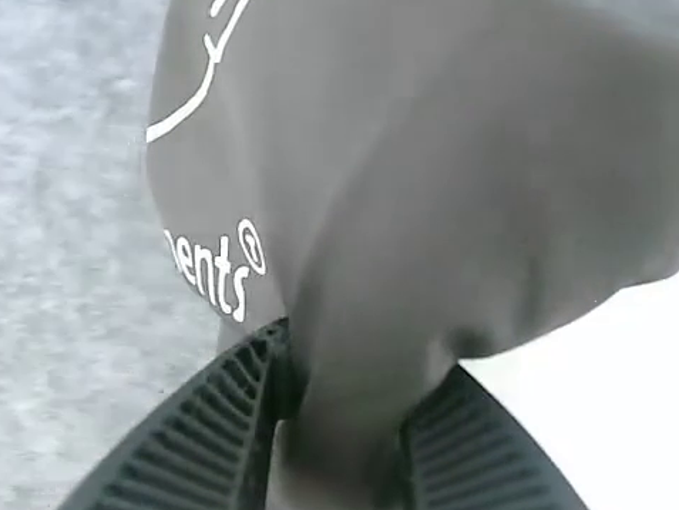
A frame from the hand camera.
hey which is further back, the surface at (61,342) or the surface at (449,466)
the surface at (61,342)
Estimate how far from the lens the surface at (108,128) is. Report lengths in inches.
about 10 inches
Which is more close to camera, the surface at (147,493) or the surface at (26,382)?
the surface at (147,493)
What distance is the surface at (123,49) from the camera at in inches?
about 10 inches
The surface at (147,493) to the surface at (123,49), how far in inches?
about 9 inches
